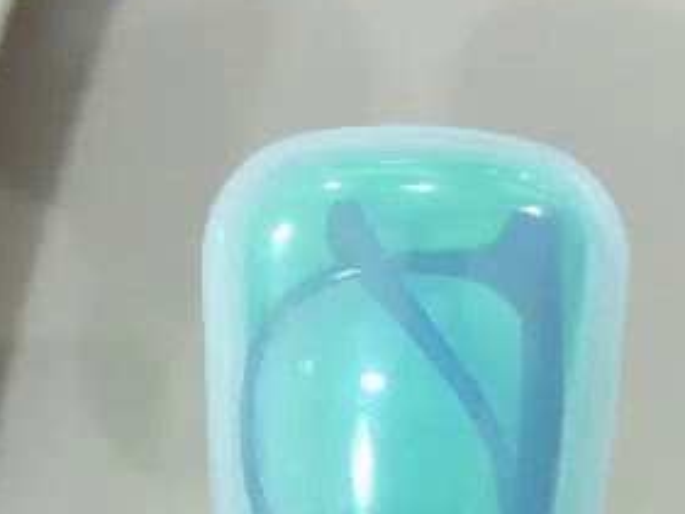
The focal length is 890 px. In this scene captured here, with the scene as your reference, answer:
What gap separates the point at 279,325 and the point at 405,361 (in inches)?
0.68

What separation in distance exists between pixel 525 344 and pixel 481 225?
1.6 centimetres

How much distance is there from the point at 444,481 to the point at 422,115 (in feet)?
0.459

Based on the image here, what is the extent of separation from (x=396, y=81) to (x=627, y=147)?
64 mm

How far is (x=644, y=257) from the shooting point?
0.228 m

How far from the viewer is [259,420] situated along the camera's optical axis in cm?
11.7

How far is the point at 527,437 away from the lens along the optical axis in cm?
11.3

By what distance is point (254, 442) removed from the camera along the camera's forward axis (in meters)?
0.117

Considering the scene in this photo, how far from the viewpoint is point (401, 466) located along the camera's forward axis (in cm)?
11.2

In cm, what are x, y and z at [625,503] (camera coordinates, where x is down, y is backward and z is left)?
(6.7, -23.1, -7.8)

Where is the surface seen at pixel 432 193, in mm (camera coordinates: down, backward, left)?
(-8, -113, -11)

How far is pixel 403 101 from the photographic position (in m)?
0.235

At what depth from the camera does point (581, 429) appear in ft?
0.375

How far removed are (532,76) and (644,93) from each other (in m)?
0.030

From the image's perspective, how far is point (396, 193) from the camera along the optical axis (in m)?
0.113

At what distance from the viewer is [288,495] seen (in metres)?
0.116

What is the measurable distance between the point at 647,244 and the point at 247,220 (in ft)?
0.474

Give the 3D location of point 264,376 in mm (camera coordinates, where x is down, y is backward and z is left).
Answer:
(16, -116, 10)
